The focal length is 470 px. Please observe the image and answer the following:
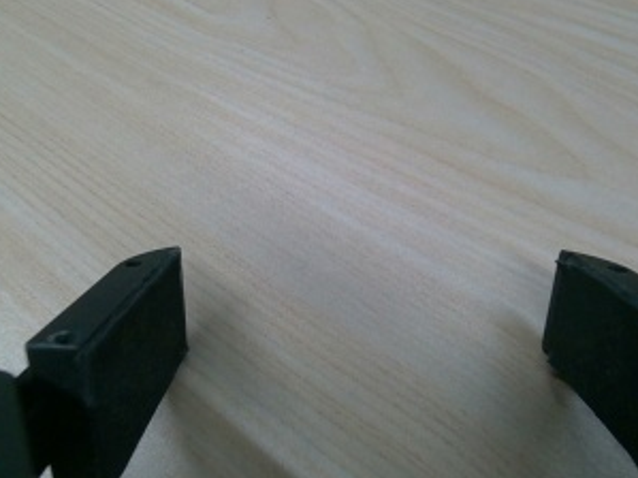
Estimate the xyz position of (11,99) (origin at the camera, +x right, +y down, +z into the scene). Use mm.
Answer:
(-92, -42, 138)

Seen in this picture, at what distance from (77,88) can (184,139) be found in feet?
0.14

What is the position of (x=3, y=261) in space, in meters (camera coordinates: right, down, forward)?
(-0.076, 0.005, 0.111)

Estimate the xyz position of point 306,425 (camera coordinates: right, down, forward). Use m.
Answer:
(-0.003, 0.037, 0.093)

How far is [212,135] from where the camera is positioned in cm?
13.1

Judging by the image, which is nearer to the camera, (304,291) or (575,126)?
(304,291)

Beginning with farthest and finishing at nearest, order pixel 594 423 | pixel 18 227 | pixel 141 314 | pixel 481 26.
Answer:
pixel 481 26, pixel 18 227, pixel 594 423, pixel 141 314

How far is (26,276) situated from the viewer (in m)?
0.11

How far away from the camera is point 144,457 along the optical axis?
0.295 ft

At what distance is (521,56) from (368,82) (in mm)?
51

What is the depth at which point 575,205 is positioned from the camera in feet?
0.39

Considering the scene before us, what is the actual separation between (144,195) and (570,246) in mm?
108

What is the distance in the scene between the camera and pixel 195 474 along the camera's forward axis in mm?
88

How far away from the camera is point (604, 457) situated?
90mm

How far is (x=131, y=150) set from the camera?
0.13 m

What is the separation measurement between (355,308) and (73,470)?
0.06 meters

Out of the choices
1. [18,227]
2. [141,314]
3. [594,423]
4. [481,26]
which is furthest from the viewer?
[481,26]

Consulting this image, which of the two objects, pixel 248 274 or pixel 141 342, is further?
pixel 248 274

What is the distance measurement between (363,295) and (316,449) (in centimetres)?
3.4

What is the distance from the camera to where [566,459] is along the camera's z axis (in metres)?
0.09

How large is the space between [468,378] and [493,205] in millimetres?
46

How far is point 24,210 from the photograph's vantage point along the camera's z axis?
118 mm

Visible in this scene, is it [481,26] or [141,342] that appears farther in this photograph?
[481,26]
